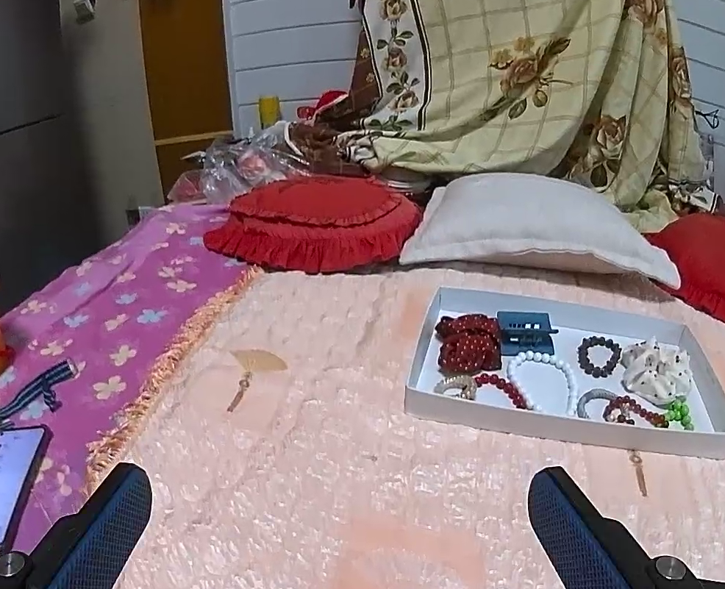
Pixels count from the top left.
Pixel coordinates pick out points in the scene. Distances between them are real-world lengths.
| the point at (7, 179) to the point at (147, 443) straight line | 47 in |
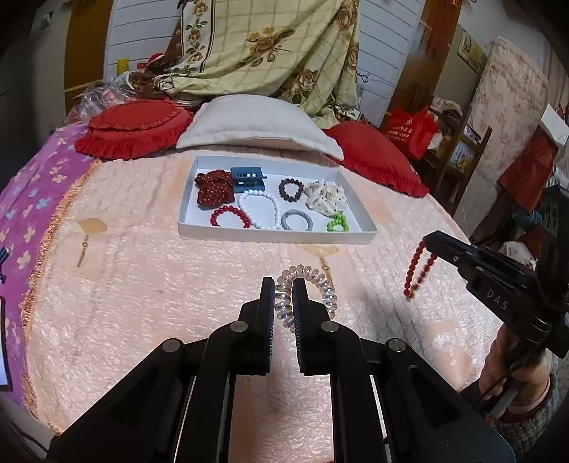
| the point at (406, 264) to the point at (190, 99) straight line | 37 in |
